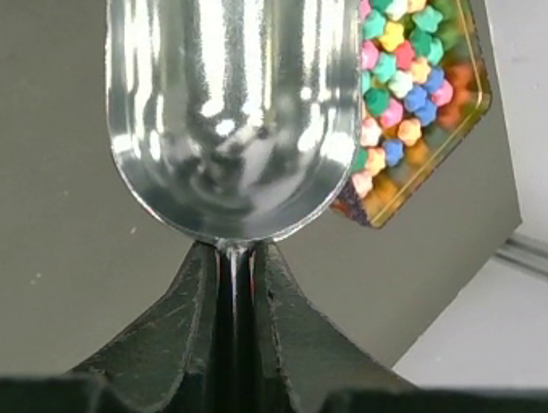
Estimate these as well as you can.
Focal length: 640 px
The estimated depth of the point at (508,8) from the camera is 0.58 m.
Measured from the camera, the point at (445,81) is 0.56 m away.
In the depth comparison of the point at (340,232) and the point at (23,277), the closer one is the point at (23,277).
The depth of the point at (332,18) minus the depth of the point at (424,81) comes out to -0.43 m.
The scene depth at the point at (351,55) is 0.12 m.
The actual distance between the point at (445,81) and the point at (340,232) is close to 0.16 m.
